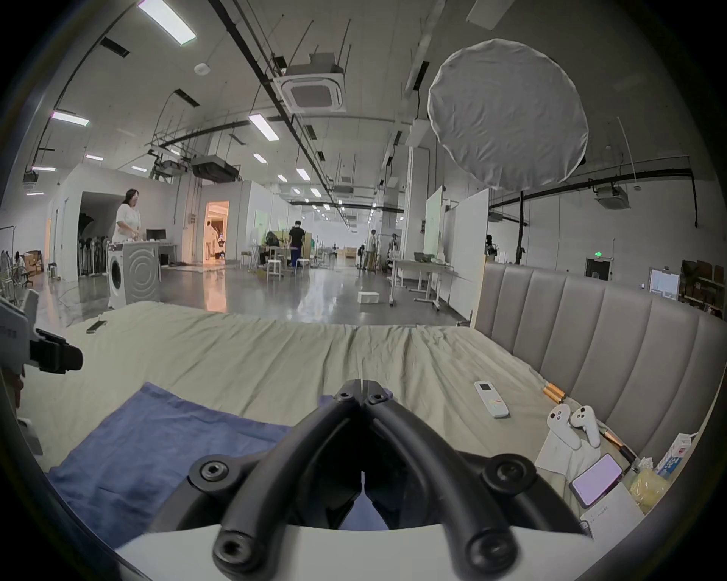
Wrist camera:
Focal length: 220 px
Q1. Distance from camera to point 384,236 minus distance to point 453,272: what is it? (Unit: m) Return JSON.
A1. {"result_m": 3.84}

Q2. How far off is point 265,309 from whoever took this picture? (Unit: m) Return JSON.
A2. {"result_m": 2.64}

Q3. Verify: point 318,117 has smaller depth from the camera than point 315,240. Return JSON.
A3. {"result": true}

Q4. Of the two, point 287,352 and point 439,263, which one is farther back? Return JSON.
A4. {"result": "point 439,263"}

